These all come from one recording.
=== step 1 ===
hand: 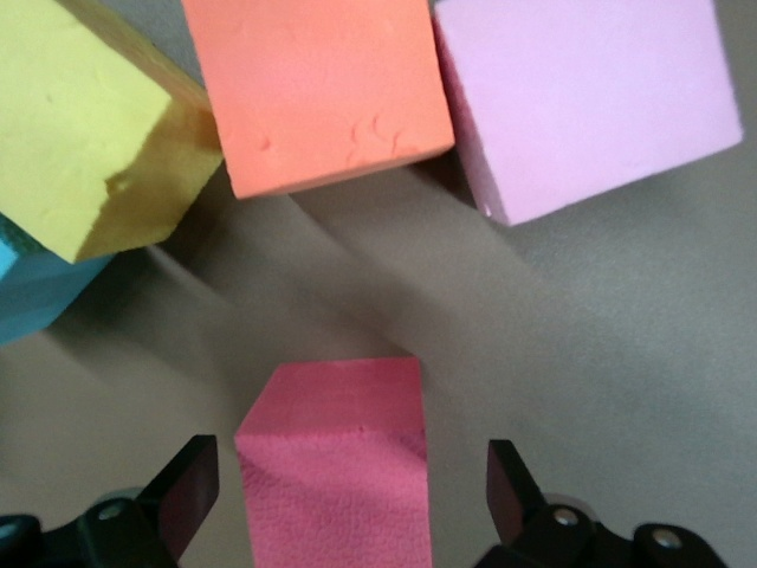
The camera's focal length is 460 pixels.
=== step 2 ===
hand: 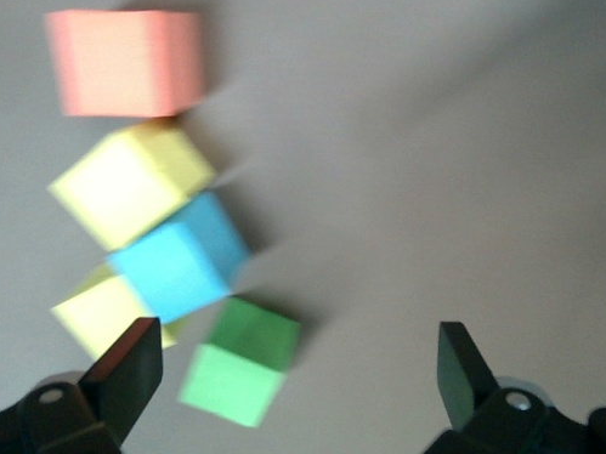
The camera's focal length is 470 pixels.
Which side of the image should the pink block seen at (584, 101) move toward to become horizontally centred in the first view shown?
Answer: Left
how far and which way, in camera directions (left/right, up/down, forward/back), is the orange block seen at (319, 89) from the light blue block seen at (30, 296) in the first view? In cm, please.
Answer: Right by 10.8 centimetres; up by 5.4 centimetres; back by 4.2 centimetres
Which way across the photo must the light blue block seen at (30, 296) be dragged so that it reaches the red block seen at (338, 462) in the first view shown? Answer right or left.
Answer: Right
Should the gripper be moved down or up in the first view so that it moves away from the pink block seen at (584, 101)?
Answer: Down
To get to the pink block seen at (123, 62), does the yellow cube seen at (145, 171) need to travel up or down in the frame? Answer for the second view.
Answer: Up
